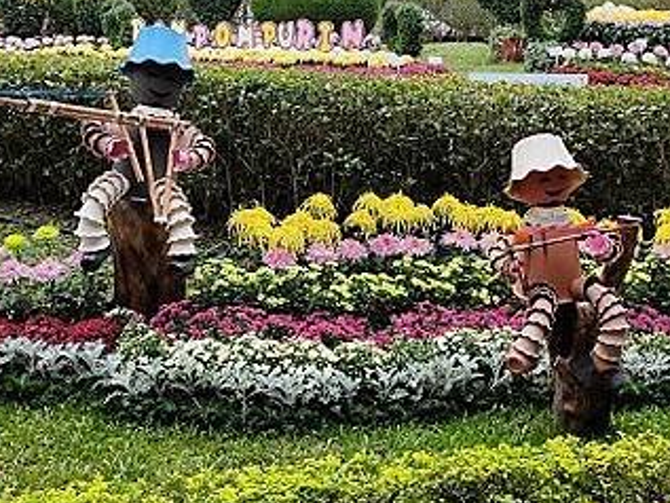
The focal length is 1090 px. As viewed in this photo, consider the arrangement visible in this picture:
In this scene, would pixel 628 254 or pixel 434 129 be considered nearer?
pixel 628 254

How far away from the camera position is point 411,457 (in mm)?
3817

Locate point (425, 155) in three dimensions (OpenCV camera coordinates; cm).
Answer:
(66, -70, 790)

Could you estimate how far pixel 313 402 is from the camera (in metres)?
5.00

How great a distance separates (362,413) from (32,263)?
2997 millimetres

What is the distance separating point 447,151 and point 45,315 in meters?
3.19

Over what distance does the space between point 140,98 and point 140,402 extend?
1.60 meters

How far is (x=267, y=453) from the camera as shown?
474 cm

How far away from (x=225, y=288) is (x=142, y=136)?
3.52 feet

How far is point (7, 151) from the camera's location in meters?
9.28

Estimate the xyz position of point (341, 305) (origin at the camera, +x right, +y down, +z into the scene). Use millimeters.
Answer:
(35, 293, 6012)

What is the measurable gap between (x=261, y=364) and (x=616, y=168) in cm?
355

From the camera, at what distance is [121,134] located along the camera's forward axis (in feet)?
18.1

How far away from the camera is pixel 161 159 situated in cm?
567

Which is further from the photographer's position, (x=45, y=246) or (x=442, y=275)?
(x=45, y=246)

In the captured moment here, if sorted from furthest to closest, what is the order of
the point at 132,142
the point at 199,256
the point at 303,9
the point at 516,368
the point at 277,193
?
the point at 303,9 → the point at 277,193 → the point at 199,256 → the point at 132,142 → the point at 516,368

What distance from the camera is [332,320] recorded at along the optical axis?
232 inches

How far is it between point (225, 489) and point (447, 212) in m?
3.95

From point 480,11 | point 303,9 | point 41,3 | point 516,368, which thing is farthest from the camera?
point 480,11

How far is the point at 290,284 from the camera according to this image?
20.4 feet

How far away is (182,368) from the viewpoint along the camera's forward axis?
510cm

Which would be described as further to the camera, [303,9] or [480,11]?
[480,11]

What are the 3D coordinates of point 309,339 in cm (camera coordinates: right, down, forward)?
(-13, 44, 553)
